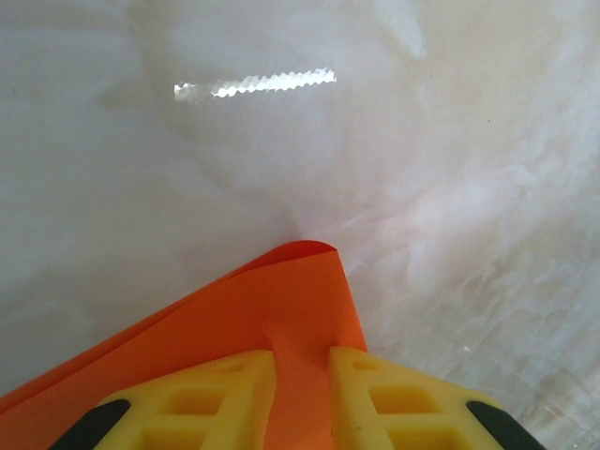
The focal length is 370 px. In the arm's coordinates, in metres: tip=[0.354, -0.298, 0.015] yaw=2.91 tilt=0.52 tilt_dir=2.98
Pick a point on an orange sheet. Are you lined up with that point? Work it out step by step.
Orange sheet: at (286, 304)
Spot straight below the gripper: (297, 362)
Error right in the image ≈ -0.002 m
Error up in the image ≈ 0.019 m
Image right, in the arm's axes = (cos(yaw), sin(yaw)) = (cos(2.91), sin(2.91)) = (-0.973, 0.230)
Image up, in the arm's axes = (-sin(yaw), cos(yaw)) = (-0.230, -0.973)
Move = error right × image right + error up × image up = -0.002 × (-0.973, 0.230) + 0.019 × (-0.230, -0.973) = (-0.002, -0.019) m
Target = tip + move = (0.354, -0.298) + (-0.002, -0.019) = (0.352, -0.317) m
Length of the move = √((-0.002)² + (-0.019)²) = 0.019 m
Lined up (within 0.02 m)? 0.019 < 0.02, so yes
